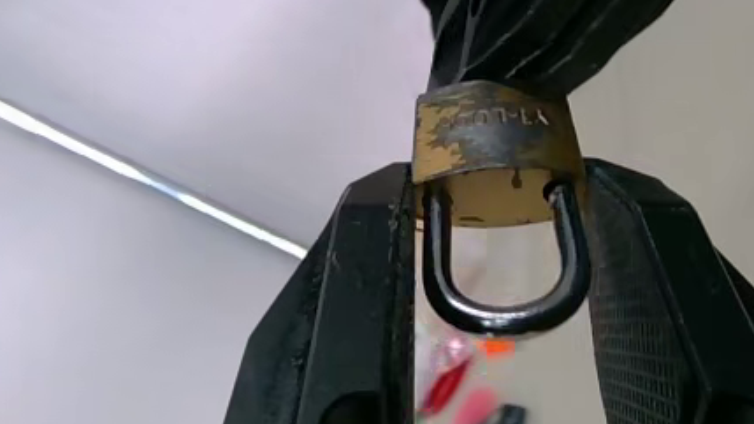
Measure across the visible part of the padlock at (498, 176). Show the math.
True size ≈ 3.4 cm
Edges: (494, 83), (507, 335)
Size in pixels = √((507 − 494)² + (335 − 83)²) = 252 px
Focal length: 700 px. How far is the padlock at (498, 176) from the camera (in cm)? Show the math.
Distance from the camera = focal length × true size / size in pixels = 700 × 3.4 / 252 = 9.4 cm
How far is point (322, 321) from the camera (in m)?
0.065
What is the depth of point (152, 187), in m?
0.963
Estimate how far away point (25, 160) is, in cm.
90.7
